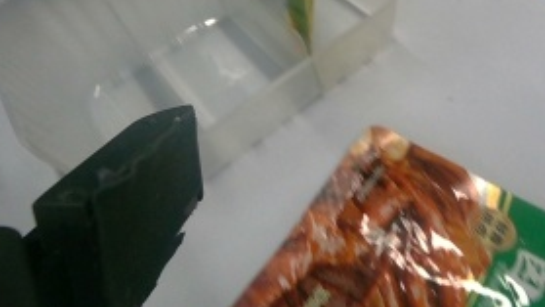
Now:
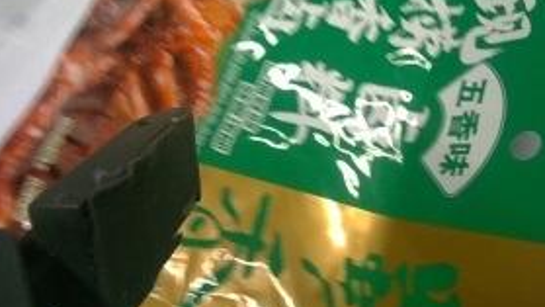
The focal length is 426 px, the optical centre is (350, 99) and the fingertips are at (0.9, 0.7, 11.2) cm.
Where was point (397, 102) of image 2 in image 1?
out of view
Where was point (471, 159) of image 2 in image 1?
out of view
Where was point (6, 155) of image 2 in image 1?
[258, 295]
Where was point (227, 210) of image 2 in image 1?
out of view
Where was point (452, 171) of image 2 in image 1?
out of view
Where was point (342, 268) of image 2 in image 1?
out of view
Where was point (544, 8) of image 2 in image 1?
out of view
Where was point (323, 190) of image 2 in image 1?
out of view
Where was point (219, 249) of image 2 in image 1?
out of view
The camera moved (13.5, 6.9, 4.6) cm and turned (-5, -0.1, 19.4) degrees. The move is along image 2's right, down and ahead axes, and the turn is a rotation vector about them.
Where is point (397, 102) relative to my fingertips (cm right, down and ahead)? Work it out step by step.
Same point in image 1: out of view, so can't triangulate
Depth ~ 13.6 cm
Right of the camera = (x - centre x) * depth / focal length = (397 - 350) * 13.6 / 426 = 1.5 cm
Down from the camera = (y - centre y) * depth / focal length = (102 - 99) * 13.6 / 426 = 0.1 cm
From the fingertips = (right, down, depth) - fingertips = (1.5, 0.1, 13.6) - (0.9, 0.7, 11.2) = (0.6, -0.6, 2.4) cm
Between the fingers? no
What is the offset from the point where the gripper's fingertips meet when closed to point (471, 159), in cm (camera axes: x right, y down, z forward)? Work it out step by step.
Same point in image 1: out of view, so can't triangulate
Depth ~ 11.8 cm
Right of the camera = (x - centre x) * depth / focal length = (471 - 350) * 11.8 / 426 = 3.4 cm
Down from the camera = (y - centre y) * depth / focal length = (159 - 99) * 11.8 / 426 = 1.7 cm
From the fingertips = (right, down, depth) - fingertips = (3.4, 1.7, 11.8) - (0.9, 0.7, 11.2) = (2.5, 1.0, 0.6) cm
Between the fingers? maybe
